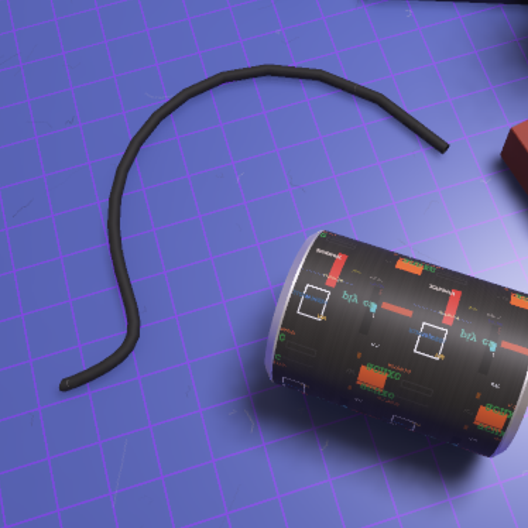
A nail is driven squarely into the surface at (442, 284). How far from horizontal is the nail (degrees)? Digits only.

56

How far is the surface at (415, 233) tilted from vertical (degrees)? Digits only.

90

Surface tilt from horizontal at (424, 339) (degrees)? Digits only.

10

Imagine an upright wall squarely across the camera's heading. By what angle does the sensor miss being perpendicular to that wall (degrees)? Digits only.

22

